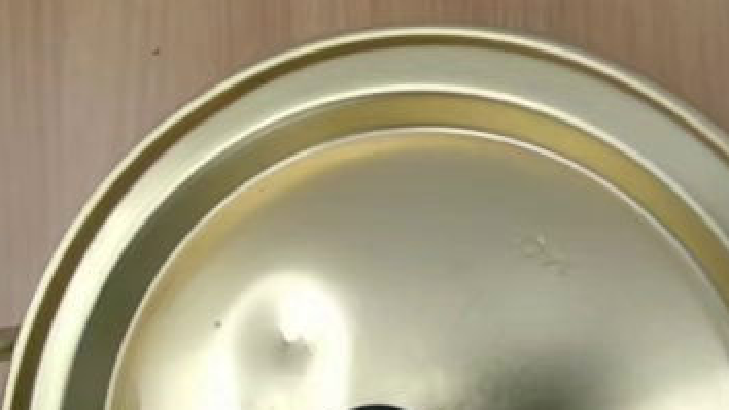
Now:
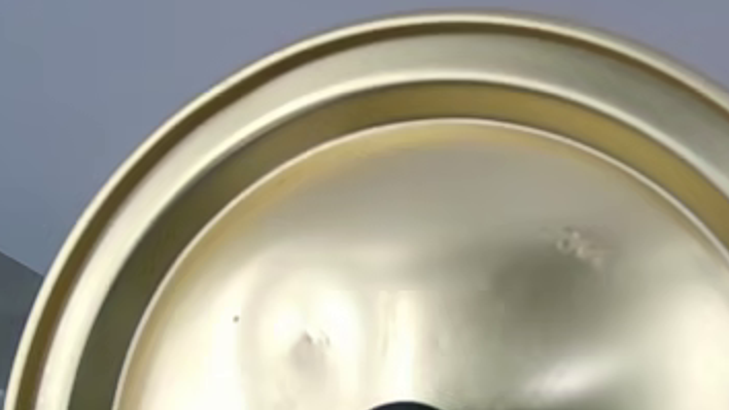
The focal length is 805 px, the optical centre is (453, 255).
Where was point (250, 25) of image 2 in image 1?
out of view
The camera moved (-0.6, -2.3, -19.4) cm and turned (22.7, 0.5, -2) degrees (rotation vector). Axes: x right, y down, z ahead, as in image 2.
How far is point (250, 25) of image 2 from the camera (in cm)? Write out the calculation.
Same point in image 1: out of view, so can't triangulate
Depth by eye: about 33.5 cm
